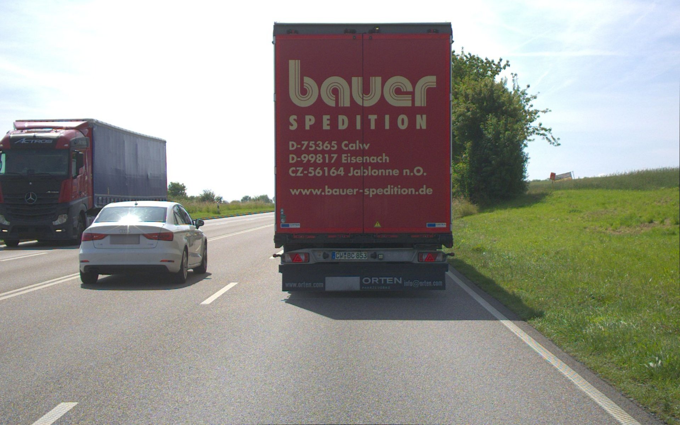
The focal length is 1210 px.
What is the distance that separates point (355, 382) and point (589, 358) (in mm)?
2625

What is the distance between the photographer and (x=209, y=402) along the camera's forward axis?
884 centimetres

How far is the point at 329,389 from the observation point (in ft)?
30.8

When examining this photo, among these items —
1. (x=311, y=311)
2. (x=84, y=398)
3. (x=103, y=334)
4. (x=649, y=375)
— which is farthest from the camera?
(x=311, y=311)

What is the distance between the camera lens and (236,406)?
8.68m

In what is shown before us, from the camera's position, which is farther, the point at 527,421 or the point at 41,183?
the point at 41,183

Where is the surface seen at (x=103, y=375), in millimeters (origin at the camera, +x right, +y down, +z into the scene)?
(-1952, 1381, 10095)

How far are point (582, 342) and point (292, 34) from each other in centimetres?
675

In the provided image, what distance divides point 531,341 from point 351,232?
4.93 metres

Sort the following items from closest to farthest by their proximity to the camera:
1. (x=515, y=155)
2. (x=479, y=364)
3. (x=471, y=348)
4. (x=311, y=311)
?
(x=479, y=364)
(x=471, y=348)
(x=311, y=311)
(x=515, y=155)

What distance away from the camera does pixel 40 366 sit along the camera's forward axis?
10747mm

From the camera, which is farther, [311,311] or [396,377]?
[311,311]

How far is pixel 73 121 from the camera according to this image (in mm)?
41289

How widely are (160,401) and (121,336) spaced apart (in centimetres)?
399

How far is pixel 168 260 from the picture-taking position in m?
18.7

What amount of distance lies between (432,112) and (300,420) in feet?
30.9

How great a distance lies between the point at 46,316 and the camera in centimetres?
1493

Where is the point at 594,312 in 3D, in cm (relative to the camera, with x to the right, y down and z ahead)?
(300, 121, 1418)

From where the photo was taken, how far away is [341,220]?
17.0m

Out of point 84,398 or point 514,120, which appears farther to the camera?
point 514,120

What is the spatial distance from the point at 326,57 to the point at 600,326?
606cm

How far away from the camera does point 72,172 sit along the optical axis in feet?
127

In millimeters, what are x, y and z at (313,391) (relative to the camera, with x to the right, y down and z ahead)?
(-188, 1406, 9377)
